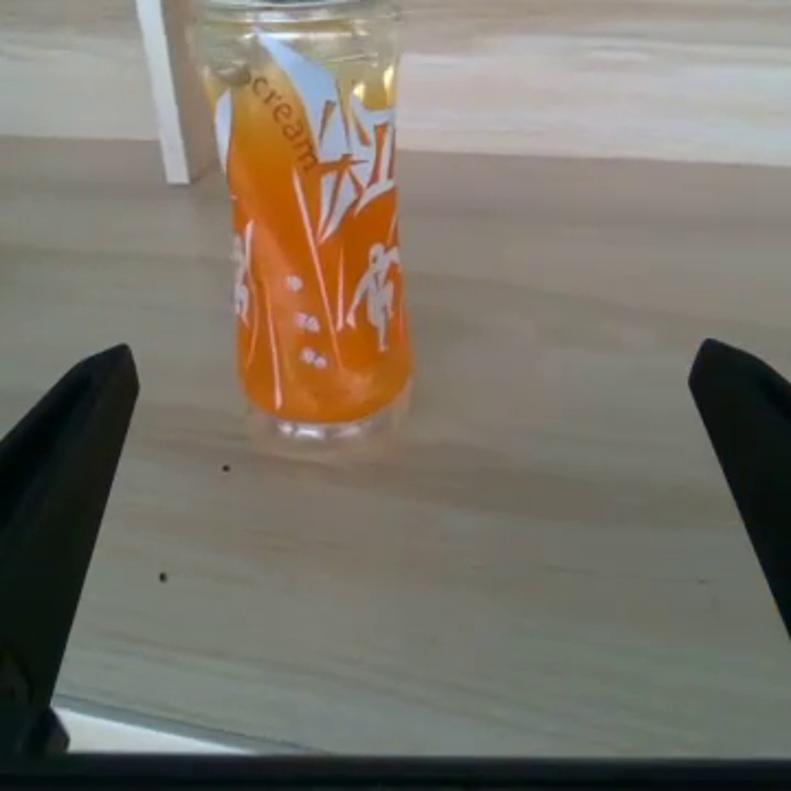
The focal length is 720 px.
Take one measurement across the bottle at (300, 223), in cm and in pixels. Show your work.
Actual size: about 5.4 cm
Opposite edges: (234, 226), (397, 219)
Size in the image = sqrt((397 - 234)^2 + (226 - 219)^2) = 163 px
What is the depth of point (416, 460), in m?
0.287
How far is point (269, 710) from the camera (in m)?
0.205
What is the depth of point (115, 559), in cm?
25.1
